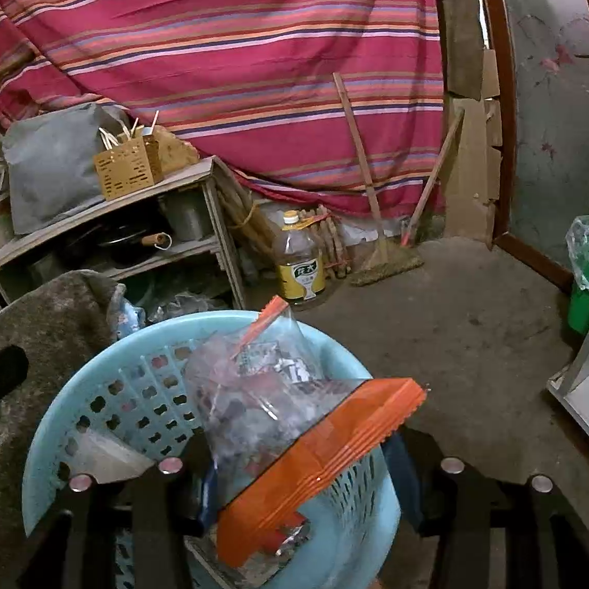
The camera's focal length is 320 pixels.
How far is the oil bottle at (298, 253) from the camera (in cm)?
109.4
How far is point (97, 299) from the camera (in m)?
0.42
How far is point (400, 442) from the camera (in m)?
0.09
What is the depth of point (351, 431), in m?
0.09
